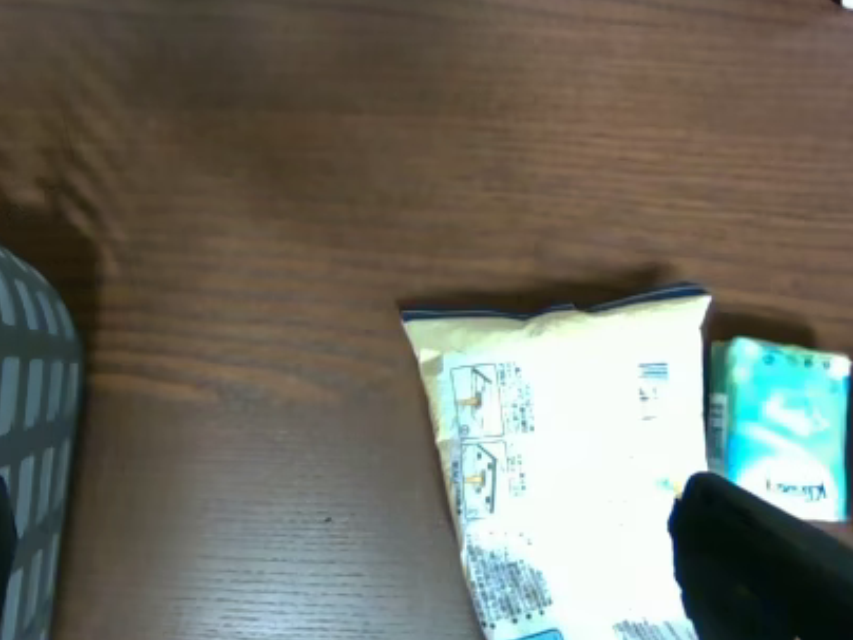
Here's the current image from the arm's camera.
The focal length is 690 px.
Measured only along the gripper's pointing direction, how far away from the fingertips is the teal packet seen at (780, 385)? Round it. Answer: To be level with the teal packet seen at (780, 385), the gripper must still advance 17 centimetres.
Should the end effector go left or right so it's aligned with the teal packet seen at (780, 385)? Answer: The lateral correction needed for the teal packet seen at (780, 385) is to the right.
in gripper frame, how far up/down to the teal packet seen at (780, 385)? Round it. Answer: The up/down move of the end effector in its own frame that lines it up with the teal packet seen at (780, 385) is 10 centimetres down.
